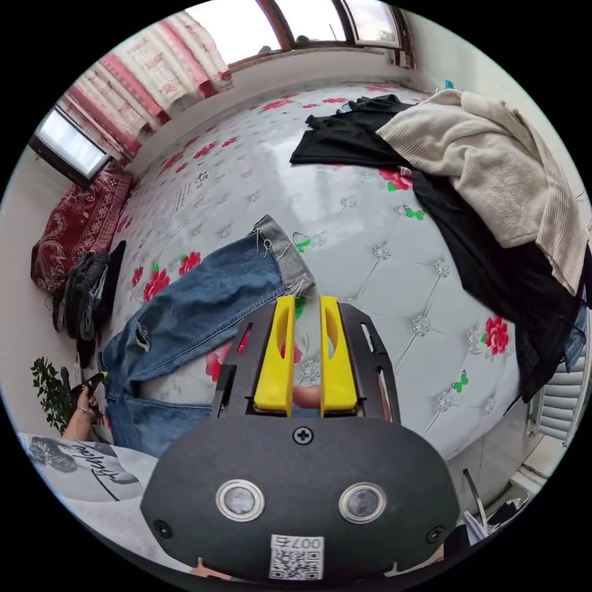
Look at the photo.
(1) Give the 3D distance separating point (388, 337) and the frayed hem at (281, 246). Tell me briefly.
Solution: Around 25.7cm.
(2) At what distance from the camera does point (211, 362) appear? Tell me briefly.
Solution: About 31.9cm.
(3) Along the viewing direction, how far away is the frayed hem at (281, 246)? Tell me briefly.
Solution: The camera is 33.4cm from the frayed hem at (281, 246).
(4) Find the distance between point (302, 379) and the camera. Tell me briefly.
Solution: I'd estimate 26.8cm.
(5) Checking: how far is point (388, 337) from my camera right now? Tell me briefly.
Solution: 25.2cm or so.
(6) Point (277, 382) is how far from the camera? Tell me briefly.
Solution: 6.7cm.
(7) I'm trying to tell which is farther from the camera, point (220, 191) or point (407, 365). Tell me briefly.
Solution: Point (220, 191).
